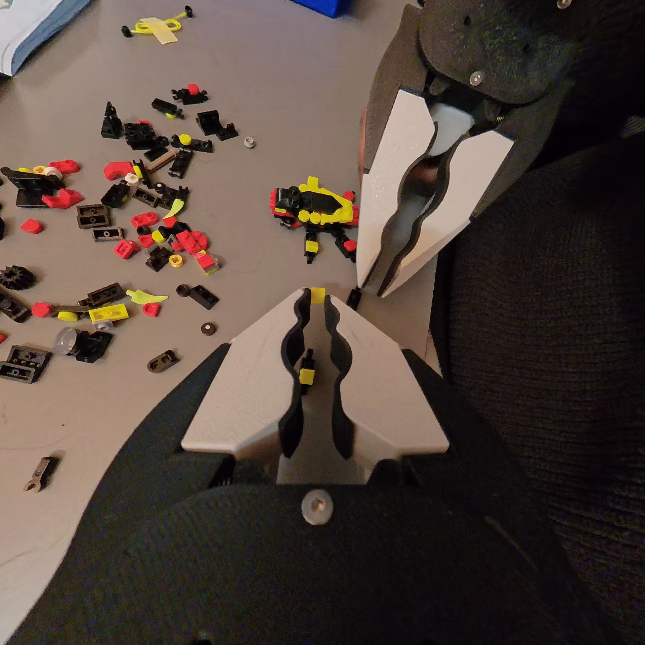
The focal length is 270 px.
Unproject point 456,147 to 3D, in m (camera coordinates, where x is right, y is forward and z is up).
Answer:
(0.070, 0.140, 0.091)

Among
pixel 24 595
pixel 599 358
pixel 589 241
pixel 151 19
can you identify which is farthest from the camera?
pixel 151 19

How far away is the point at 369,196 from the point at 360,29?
0.327 meters

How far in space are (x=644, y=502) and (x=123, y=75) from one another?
1.377 ft

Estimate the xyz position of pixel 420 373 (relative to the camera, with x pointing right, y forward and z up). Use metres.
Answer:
(0.031, 0.085, -0.016)

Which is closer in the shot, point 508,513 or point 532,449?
point 508,513

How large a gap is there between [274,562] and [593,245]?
0.804 feet

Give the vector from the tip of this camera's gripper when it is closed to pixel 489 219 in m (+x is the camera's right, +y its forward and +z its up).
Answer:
(0.140, 0.074, 0.072)

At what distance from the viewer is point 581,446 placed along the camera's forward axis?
141 millimetres

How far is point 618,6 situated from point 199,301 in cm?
34.1

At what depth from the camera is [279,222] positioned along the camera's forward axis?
0.205m

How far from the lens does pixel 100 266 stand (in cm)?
16.5

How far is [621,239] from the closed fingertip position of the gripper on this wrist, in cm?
19.1

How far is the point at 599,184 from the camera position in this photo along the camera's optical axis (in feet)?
0.645

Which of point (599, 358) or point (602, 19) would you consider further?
point (602, 19)

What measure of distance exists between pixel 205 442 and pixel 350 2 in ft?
1.682

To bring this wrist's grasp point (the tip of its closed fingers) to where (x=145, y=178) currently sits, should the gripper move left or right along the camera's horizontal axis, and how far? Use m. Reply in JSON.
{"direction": "left", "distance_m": 0.120}

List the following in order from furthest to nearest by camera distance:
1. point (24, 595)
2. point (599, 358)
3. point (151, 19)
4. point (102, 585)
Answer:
point (151, 19)
point (599, 358)
point (24, 595)
point (102, 585)

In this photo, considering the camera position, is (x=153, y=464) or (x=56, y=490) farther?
(x=56, y=490)

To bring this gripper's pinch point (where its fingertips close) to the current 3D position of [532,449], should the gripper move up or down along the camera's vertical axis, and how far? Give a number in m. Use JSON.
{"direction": "down", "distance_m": 0.087}

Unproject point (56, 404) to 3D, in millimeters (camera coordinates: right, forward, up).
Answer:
(-135, 138, -42)

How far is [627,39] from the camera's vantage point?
0.624ft

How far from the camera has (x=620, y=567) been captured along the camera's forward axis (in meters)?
0.116

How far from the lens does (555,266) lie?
18.6 cm

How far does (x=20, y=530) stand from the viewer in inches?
4.70

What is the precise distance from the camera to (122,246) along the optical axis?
0.551 feet

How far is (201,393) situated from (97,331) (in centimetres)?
11.7
